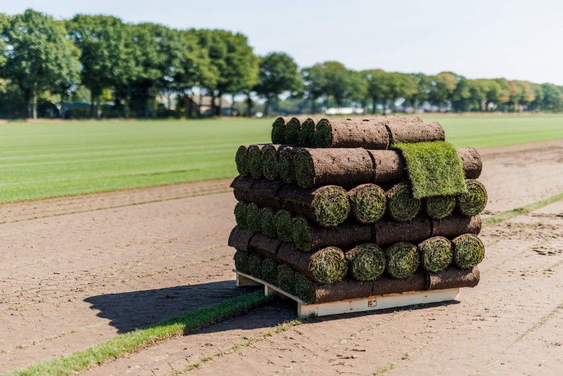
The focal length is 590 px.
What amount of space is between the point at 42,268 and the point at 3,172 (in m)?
14.9

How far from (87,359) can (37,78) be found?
7839cm

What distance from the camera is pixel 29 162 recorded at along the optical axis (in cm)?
2752

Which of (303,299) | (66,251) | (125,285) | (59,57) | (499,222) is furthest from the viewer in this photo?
(59,57)

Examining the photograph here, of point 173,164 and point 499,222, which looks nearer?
point 499,222

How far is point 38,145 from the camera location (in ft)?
121

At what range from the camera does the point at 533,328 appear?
25.5ft

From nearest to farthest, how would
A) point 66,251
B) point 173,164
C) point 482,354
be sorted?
point 482,354 → point 66,251 → point 173,164

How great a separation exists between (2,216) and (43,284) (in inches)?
267

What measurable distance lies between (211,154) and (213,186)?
12.2m

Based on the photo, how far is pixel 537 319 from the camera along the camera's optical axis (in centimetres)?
813

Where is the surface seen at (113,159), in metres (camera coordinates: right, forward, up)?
(-8.41, 29.69, 1.40)

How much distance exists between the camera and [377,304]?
8.66 metres

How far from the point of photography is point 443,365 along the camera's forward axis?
21.7 ft

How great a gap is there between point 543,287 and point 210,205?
10283mm

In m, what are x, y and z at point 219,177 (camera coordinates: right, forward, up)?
(-2.55, 24.36, 0.44)

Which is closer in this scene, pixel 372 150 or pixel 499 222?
pixel 372 150

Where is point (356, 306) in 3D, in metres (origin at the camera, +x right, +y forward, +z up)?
(1.07, 8.49, -1.70)

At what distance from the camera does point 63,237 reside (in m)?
13.4

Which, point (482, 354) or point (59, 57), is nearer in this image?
point (482, 354)

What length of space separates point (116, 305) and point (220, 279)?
209 centimetres

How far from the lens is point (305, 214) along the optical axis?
8.27 meters

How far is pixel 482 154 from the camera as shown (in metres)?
36.1
